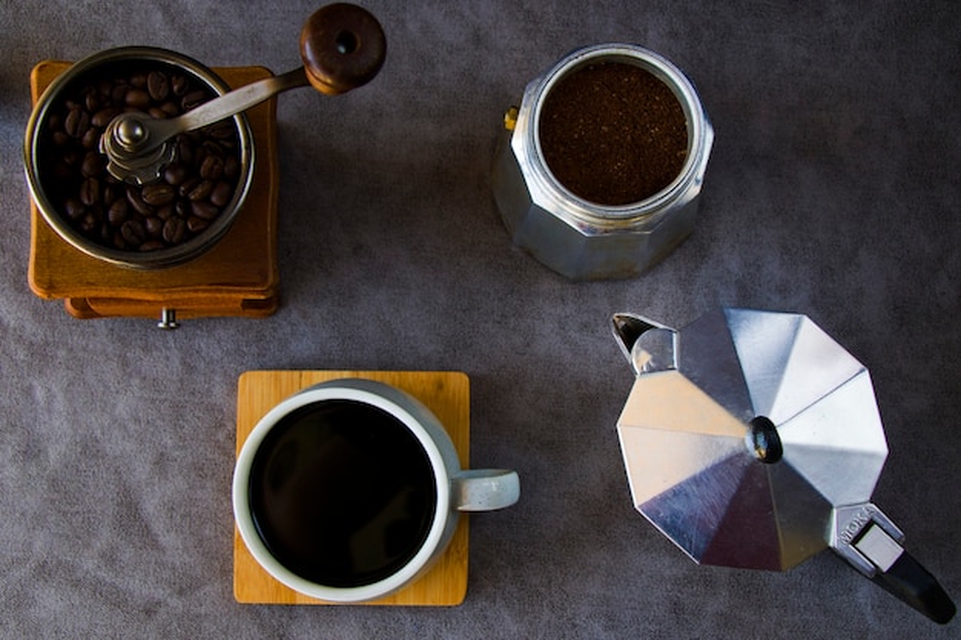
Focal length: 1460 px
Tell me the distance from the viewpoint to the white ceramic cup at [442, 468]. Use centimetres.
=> 58.5
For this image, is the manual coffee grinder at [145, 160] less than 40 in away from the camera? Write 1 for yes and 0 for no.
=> 1
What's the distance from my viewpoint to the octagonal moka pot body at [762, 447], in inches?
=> 22.5
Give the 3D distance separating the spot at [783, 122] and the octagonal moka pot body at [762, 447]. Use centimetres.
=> 19.0
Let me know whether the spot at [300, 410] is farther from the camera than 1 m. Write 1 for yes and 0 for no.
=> 0
